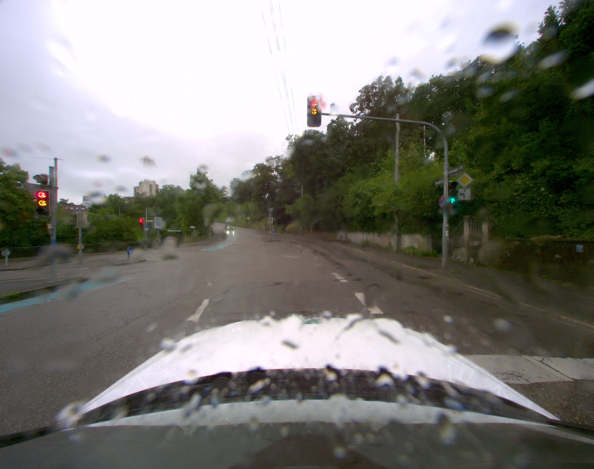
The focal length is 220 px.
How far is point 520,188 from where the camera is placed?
282 inches

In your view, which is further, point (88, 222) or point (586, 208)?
point (88, 222)

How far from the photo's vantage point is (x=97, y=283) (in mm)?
7629

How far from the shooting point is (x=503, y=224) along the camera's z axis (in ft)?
25.5

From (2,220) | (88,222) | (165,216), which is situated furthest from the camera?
(165,216)

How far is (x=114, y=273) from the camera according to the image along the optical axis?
9.80 m

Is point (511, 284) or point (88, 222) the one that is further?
point (88, 222)

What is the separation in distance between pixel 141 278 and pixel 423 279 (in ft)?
32.6

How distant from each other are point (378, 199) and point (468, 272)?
11321mm

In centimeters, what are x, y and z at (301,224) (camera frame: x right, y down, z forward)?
(9, -159, 4240)

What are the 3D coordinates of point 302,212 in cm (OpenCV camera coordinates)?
(28, -333, 3708)

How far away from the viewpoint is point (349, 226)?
2532cm

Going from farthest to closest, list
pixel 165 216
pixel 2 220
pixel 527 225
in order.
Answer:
pixel 165 216 > pixel 2 220 > pixel 527 225

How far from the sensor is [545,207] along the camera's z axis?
6704 millimetres

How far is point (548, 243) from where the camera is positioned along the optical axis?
6.43 m

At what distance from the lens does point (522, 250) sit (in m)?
7.15

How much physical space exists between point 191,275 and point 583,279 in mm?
11596

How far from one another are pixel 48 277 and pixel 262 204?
1871 inches

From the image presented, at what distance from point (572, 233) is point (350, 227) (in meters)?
19.3

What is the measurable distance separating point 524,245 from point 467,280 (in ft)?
8.22

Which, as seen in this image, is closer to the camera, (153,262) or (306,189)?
(153,262)

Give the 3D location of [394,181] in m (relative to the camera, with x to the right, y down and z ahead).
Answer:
(5.90, -3.23, 14.12)

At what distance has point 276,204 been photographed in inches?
2030
